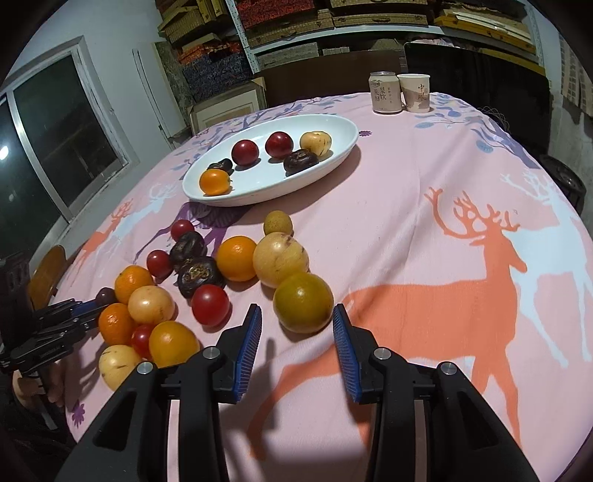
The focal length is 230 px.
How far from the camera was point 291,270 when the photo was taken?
0.15 m

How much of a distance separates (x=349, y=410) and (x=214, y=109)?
1707 millimetres

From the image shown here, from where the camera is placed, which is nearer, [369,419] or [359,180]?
[369,419]

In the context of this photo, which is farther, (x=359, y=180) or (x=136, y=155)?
(x=136, y=155)

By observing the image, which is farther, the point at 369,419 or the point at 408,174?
the point at 408,174

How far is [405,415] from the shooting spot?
0.147 feet

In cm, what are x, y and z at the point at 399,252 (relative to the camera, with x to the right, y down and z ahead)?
(7.2, 0.0, 15.2)

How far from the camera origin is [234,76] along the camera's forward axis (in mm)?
1189

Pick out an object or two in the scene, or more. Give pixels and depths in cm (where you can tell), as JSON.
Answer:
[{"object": "white oval dish", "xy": [345, 143]}, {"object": "paper cup", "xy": [415, 93], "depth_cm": 33.0}, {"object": "can", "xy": [386, 93], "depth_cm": 34.6}, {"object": "greenish-yellow citrus fruit", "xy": [303, 302], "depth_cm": 12.2}]

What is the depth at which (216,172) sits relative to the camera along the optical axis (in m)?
0.26

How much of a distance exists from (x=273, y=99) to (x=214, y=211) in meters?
1.29

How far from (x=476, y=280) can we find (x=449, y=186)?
103mm

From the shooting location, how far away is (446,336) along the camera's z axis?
0.11 metres

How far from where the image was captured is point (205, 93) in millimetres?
1324

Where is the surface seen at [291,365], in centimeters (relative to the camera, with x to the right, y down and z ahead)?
(-0.4, 6.4, 11.9)

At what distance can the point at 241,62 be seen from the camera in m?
1.10

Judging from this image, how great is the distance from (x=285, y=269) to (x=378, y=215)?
0.324 feet

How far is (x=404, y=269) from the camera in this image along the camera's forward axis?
0.15 m
